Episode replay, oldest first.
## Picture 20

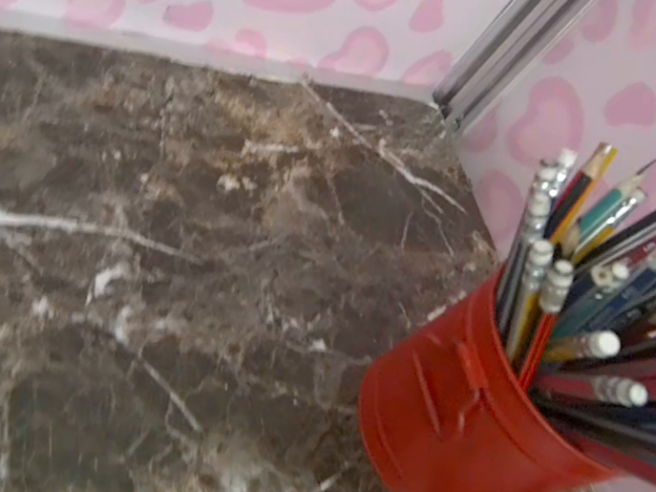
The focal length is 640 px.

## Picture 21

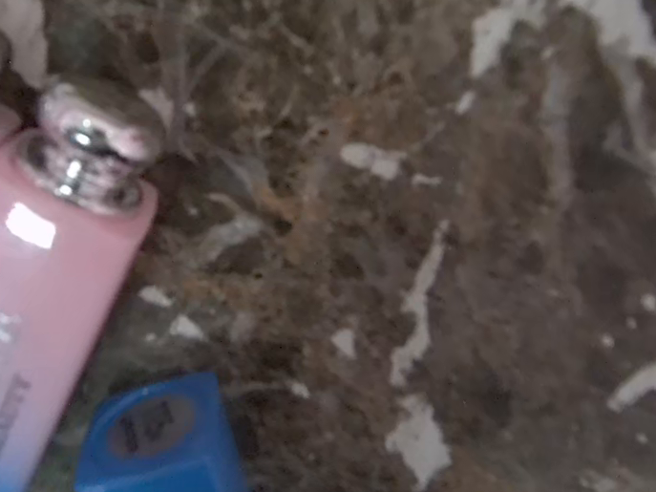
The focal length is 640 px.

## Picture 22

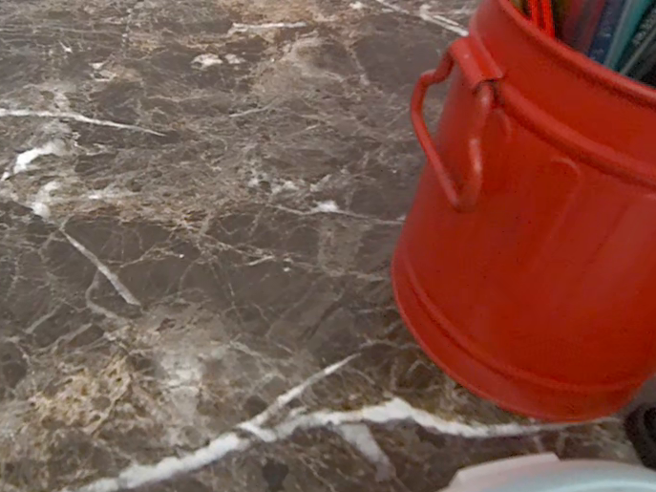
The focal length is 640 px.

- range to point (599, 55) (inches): 6.2
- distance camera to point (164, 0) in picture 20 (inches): 17.2
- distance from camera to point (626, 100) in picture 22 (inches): 5.8
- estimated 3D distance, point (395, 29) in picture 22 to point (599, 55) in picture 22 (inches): 9.1
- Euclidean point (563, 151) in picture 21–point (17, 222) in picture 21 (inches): 2.8
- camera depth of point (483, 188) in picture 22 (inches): 7.1
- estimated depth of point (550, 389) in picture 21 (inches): 4.2
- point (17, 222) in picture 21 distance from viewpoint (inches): 2.7
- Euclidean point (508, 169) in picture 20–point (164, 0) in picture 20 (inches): 12.3
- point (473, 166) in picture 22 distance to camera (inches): 6.9
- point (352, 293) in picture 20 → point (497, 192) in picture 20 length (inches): 8.0
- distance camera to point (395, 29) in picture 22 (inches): 14.7
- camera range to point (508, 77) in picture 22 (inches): 6.5
